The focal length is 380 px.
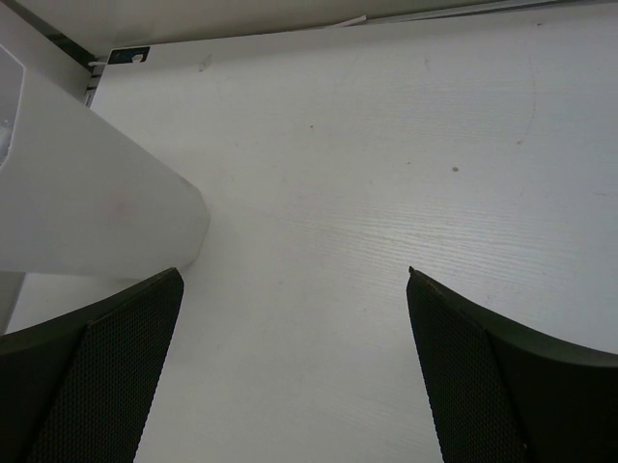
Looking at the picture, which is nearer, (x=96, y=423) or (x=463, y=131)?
(x=96, y=423)

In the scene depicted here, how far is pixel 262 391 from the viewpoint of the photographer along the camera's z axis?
46.5cm

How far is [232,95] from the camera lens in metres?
0.615

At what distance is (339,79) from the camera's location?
1.777 ft

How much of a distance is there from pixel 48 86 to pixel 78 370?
13.55 inches

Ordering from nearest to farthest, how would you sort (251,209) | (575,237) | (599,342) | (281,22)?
1. (599,342)
2. (575,237)
3. (251,209)
4. (281,22)

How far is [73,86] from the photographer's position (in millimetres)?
818

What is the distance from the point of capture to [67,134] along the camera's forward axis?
34.0 centimetres

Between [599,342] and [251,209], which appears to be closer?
[599,342]

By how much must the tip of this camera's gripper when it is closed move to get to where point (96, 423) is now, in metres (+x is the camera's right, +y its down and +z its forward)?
(-0.046, 0.029, -0.057)

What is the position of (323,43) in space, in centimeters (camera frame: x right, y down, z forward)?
(2.1, -29.4, 57.1)

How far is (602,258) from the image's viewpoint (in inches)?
14.44

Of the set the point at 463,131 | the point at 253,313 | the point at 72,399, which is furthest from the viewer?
the point at 253,313

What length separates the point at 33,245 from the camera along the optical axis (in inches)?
13.62

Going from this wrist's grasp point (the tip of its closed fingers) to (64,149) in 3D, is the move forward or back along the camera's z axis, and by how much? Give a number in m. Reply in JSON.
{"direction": "forward", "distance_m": 0.186}

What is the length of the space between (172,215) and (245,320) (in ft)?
0.548

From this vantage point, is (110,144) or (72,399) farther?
(110,144)

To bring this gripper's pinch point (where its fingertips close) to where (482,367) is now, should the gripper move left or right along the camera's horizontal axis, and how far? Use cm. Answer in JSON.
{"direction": "right", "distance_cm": 4.6}

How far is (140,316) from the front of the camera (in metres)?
0.115

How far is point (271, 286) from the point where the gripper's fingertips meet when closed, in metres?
0.353

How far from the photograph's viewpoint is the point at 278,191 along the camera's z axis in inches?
20.90

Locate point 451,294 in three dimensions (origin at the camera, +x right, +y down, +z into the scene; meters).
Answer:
(0.045, 0.018, 0.118)

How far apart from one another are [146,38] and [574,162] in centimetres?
74.4

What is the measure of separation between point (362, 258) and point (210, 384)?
0.260m

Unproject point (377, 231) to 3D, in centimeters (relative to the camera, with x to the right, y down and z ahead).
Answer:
(8.2, -0.8, 46.2)

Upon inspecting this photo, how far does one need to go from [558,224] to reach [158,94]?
65.8 centimetres

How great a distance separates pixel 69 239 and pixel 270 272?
23.3cm
